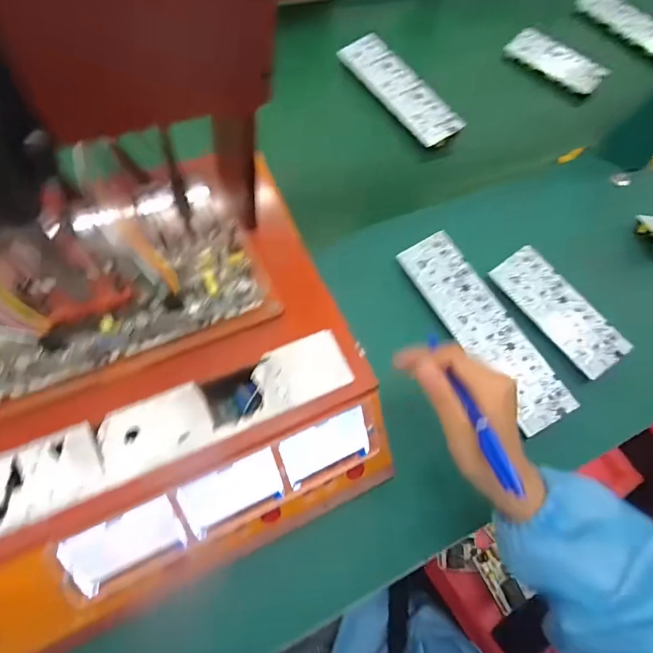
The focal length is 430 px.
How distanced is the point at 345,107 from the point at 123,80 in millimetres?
531

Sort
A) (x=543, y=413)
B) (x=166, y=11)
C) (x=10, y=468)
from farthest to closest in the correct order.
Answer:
(x=543, y=413) → (x=10, y=468) → (x=166, y=11)

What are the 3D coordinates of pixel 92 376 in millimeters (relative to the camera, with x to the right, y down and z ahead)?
(-176, 38, 325)

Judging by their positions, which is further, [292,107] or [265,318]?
[292,107]

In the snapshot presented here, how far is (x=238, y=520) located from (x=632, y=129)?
709 mm

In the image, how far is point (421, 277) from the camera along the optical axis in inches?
19.28

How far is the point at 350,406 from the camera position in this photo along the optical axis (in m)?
0.35

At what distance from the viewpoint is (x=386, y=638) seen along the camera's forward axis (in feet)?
1.57

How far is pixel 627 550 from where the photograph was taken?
309 millimetres

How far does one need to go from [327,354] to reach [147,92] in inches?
8.71

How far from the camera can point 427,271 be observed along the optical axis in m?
0.49

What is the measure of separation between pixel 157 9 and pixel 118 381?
243 mm

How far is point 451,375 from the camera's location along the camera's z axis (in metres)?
0.32

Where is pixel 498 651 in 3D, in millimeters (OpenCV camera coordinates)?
(200, 378, 502)

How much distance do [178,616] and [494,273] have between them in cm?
49.8

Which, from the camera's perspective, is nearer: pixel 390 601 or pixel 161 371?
pixel 161 371

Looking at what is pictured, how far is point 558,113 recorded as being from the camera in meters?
0.72

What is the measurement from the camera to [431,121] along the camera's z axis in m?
0.62

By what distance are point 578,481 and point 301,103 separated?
2.171 feet

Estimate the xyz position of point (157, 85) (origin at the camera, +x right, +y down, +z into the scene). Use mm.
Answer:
(-98, -140, 250)

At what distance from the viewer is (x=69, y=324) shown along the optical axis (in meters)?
0.30

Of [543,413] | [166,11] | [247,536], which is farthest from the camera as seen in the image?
[543,413]

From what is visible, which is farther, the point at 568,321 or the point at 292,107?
the point at 292,107
